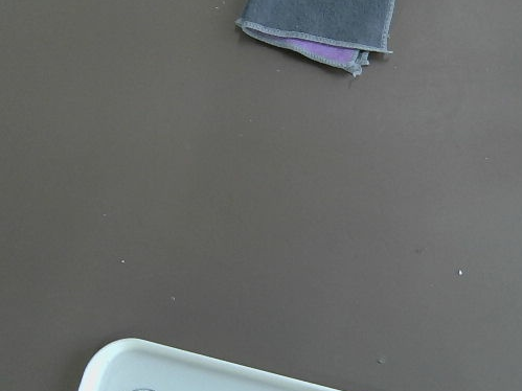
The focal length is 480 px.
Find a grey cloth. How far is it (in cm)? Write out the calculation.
Pixel: (323, 10)
Edges: (248, 0), (389, 20)
Size in the image = √((389 - 248)² + (20 - 0)²) = 142 px
Actual size ≈ 12.7 cm
Distance = focal length · actual size / size in the image = 480 · 12.7 / 142 = 42.9 cm
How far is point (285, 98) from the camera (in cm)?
42.5
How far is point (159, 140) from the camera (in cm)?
41.6
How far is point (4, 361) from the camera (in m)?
0.377
